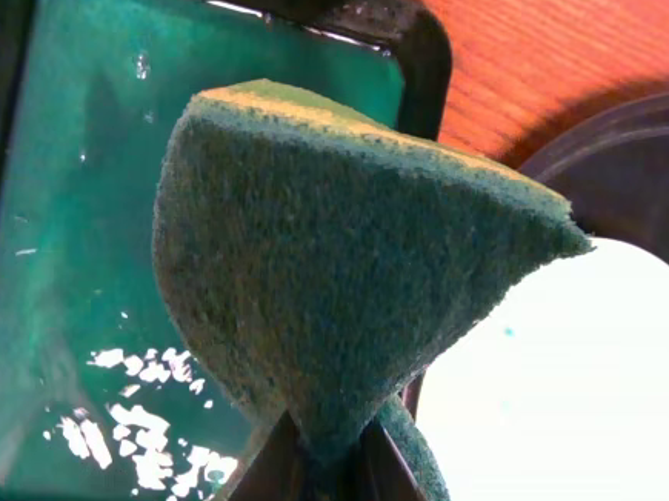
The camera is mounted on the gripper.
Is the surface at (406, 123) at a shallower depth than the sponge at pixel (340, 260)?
no
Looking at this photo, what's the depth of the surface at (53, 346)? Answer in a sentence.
In this image, the depth of the surface at (53, 346) is roughly 0.225 meters.
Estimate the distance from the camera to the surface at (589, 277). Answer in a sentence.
Along the camera's viewing axis, the surface at (589, 277) is 0.269 meters out.
